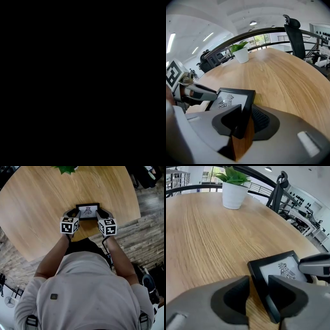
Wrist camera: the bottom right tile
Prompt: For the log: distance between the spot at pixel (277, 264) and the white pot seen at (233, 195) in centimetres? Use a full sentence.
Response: As the crow flies, the spot at pixel (277, 264) to the white pot seen at (233, 195) is 26.4 cm.

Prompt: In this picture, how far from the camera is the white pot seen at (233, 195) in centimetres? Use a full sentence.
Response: In this image, the depth of the white pot seen at (233, 195) is roughly 19.8 cm.

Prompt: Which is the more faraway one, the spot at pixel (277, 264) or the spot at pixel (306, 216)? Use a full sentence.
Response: From the camera's viewpoint, the farther of the spot at pixel (277, 264) and the spot at pixel (306, 216) is the spot at pixel (306, 216).

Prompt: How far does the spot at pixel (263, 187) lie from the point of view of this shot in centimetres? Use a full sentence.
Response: From the viewpoint of this photo, the spot at pixel (263, 187) is 433.1 cm away.

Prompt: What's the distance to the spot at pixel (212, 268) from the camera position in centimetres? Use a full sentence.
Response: The z-distance from the camera to the spot at pixel (212, 268) is 10.8 cm.

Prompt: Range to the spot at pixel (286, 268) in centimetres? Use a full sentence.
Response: From the viewpoint of this photo, the spot at pixel (286, 268) is 13.3 cm away.

